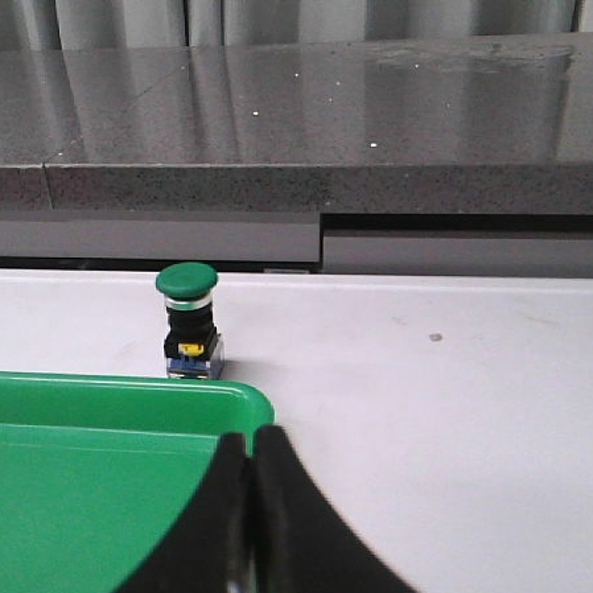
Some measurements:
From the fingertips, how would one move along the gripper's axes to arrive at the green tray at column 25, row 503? 11.9 centimeters left, then 14.8 centimeters down, then 18.4 centimeters forward
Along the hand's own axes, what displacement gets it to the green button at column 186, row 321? 4.1 centimeters left, then 7.9 centimeters down, then 26.6 centimeters forward
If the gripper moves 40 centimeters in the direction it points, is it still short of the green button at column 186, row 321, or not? No
